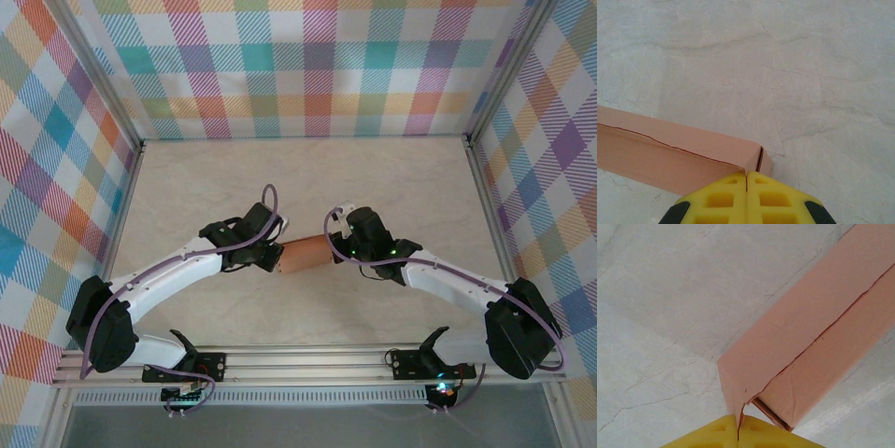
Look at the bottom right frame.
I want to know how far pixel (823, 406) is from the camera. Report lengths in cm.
20.9
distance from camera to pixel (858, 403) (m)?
0.210
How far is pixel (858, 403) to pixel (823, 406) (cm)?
3.2
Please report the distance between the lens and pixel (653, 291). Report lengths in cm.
20.6
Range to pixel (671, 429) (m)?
0.202
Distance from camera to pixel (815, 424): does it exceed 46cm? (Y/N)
N
